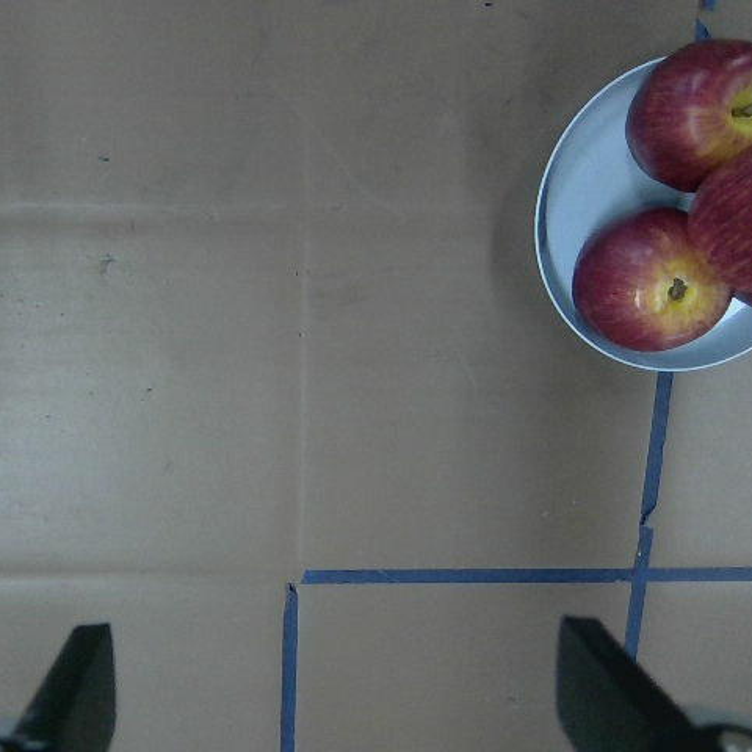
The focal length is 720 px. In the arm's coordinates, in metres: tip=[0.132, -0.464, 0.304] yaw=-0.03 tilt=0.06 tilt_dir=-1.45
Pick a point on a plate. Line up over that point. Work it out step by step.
Plate: at (592, 184)
Spot straight below the gripper: (294, 397)
Gap right in the picture ≈ 0.179 m
Gap up in the picture ≈ 0.129 m
Picture right, in the arm's axes = (cos(yaw), sin(yaw)) = (cos(-0.03), sin(-0.03)) = (1.000, -0.030)
Picture up, in the arm's axes = (-sin(yaw), cos(yaw)) = (0.030, 1.000)
Move = gap right × picture right + gap up × picture up = 0.179 × (1.000, -0.030) + 0.129 × (0.030, 1.000) = (0.183, 0.124) m
New position = tip + move = (0.132, -0.464) + (0.183, 0.124) = (0.315, -0.340) m
Length of the move = √(0.183² + 0.124²) = 0.221 m
Lined up before the move (within 0.02 m)? 0.221 ≥ 0.02, so no
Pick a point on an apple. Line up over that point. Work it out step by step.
Apple: at (647, 290)
Spot straight below the gripper: (294, 397)
Gap right in the picture ≈ 0.184 m
Gap up in the picture ≈ 0.068 m
Picture right, in the arm's axes = (cos(yaw), sin(yaw)) = (cos(-0.03), sin(-0.03)) = (1.000, -0.030)
Picture up, in the arm's axes = (-sin(yaw), cos(yaw)) = (0.030, 1.000)
Move = gap right × picture right + gap up × picture up = 0.184 × (1.000, -0.030) + 0.068 × (0.030, 1.000) = (0.186, 0.062) m
New position = tip + move = (0.132, -0.464) + (0.186, 0.062) = (0.318, -0.402) m
Length of the move = √(0.186² + 0.062²) = 0.196 m
Lined up before the move (within 0.02 m)? 0.196 ≥ 0.02, so no
